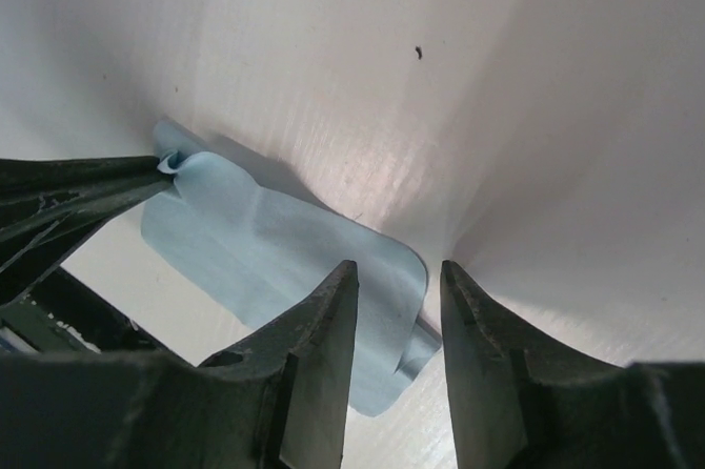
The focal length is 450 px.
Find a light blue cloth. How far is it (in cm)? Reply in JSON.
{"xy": [256, 245], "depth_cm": 17.5}
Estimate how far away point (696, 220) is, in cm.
11.6
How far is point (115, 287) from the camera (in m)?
0.23
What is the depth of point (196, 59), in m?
0.16
